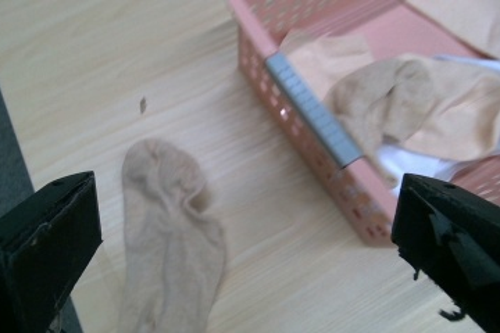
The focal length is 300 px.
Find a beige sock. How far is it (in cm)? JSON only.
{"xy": [175, 253], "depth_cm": 22.9}
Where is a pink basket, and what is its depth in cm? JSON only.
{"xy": [399, 32], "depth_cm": 28.2}
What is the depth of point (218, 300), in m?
0.218
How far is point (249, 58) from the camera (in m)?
0.241
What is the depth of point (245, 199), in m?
0.240
